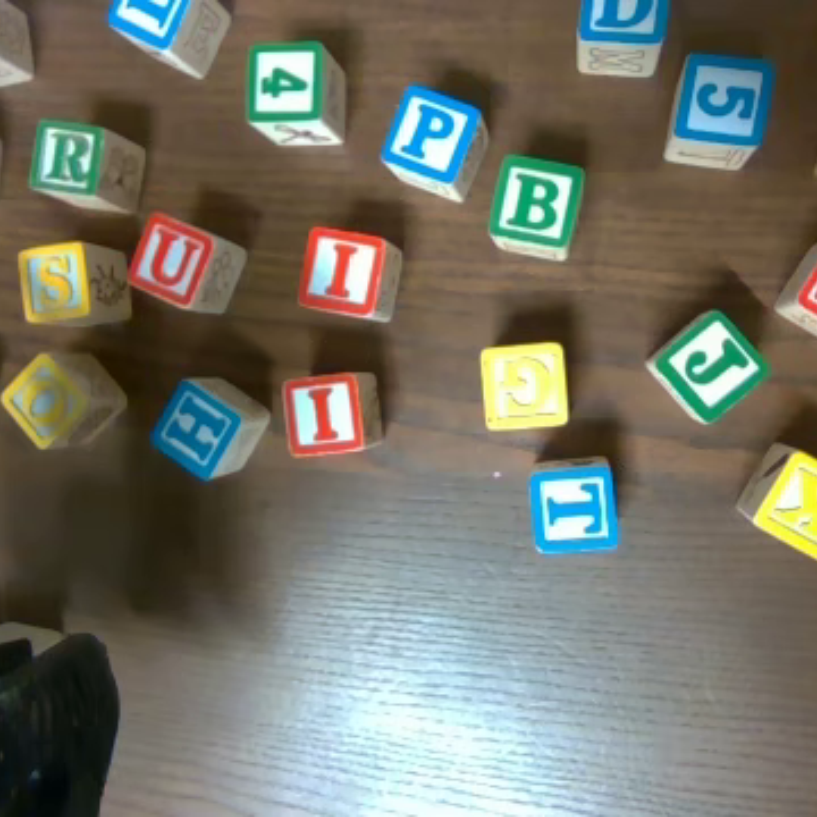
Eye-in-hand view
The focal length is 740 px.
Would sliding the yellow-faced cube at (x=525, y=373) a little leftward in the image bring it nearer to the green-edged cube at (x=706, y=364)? no
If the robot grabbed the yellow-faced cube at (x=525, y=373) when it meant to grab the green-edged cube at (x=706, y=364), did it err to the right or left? left
